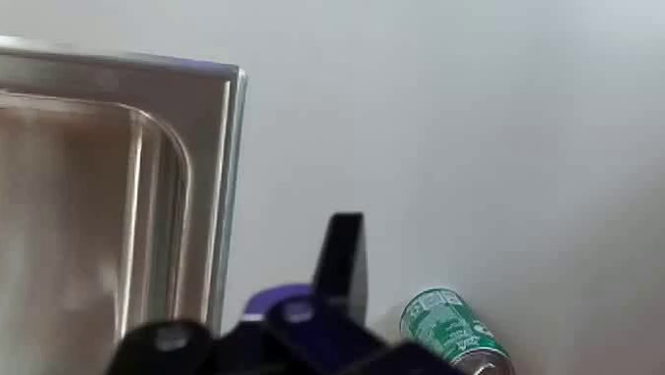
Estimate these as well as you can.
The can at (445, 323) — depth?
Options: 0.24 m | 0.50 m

0.50 m

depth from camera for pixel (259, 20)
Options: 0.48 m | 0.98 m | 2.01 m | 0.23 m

0.48 m

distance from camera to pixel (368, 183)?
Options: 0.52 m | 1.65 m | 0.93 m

0.52 m

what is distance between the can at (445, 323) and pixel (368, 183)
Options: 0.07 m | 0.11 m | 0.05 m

0.11 m

